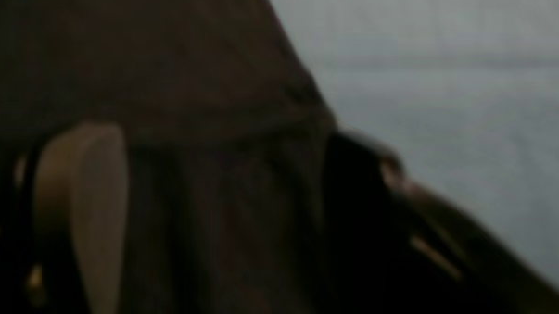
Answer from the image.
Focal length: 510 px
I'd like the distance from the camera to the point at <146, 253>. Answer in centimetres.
21 cm
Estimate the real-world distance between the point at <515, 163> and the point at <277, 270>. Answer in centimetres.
13 cm
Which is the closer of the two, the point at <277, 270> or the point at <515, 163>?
The point at <277, 270>
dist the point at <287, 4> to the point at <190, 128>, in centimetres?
9 cm
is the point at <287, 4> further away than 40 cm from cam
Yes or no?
No
